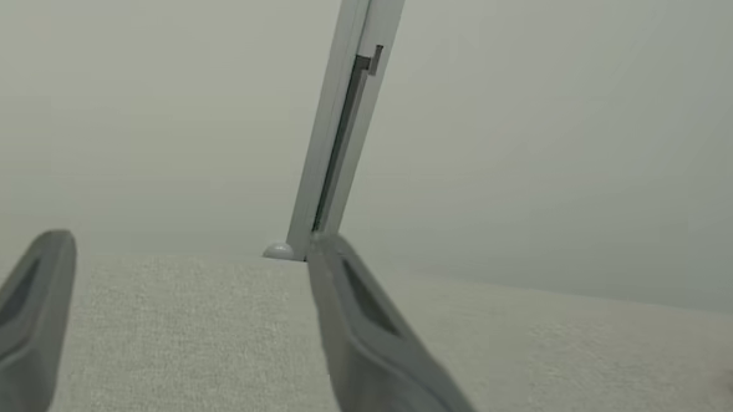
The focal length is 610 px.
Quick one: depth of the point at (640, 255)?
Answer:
93.9 cm.
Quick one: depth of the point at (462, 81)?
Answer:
77.2 cm.
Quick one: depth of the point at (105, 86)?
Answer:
66.5 cm.
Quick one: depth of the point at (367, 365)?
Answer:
8.1 cm.
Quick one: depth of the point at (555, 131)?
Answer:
82.8 cm.
